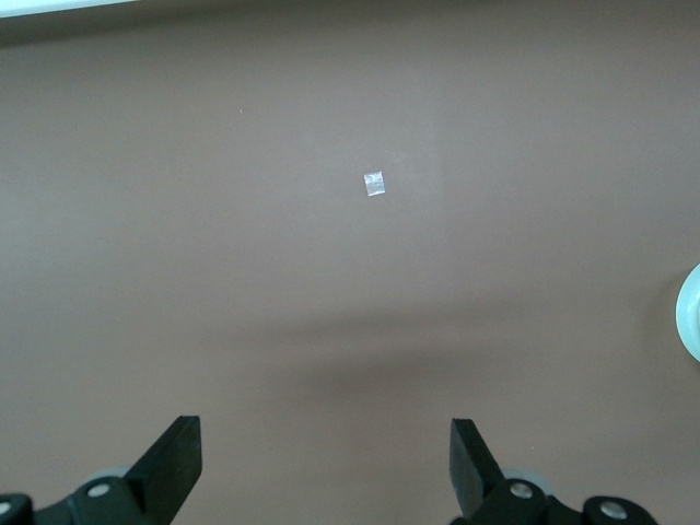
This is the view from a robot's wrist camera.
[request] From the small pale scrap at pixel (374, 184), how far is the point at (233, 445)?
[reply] 43.7 centimetres
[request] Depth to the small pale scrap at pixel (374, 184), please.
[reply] 58.6 centimetres
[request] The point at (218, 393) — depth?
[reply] 62.5 centimetres
